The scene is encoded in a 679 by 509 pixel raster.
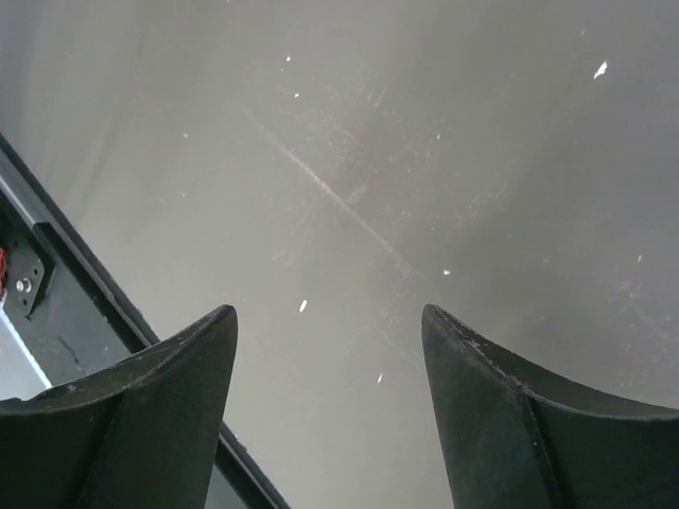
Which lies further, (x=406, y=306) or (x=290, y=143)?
(x=290, y=143)

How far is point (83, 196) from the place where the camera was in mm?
349

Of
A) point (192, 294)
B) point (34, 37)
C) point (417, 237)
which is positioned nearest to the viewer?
point (417, 237)

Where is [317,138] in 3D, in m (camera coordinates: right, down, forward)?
(-0.012, -0.067, 0.233)

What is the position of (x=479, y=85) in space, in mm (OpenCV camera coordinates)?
(64, -79, 190)

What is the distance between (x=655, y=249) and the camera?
16.5cm

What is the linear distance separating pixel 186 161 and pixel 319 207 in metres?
0.112

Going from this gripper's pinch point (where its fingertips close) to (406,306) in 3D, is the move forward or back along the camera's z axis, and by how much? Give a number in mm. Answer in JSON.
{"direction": "forward", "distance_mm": 71}

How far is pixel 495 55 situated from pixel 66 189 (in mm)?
357

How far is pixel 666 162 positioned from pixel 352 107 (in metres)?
0.142

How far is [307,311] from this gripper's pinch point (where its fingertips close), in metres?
0.104

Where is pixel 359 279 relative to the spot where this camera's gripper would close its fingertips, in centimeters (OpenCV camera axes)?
(1.5, -0.8, 8.3)

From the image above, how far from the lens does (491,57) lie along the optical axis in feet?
0.609

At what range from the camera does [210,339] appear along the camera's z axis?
0.114 meters

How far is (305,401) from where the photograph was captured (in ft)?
0.857

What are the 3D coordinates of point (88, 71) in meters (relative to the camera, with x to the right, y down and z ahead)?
(-0.198, -0.148, 0.325)

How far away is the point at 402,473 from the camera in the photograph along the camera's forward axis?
0.768 ft

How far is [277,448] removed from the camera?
0.278 meters

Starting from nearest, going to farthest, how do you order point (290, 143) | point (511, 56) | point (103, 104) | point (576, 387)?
point (576, 387), point (511, 56), point (290, 143), point (103, 104)

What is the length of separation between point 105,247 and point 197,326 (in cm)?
27.4

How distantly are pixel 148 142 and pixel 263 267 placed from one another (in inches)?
5.30

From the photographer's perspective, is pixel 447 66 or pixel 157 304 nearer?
pixel 447 66

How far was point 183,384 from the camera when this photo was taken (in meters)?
0.094

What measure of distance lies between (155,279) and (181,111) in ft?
0.412

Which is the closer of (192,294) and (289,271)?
(289,271)

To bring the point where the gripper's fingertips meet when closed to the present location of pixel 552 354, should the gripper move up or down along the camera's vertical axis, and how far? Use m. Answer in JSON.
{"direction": "down", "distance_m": 0.024}

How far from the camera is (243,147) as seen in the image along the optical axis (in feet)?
0.852
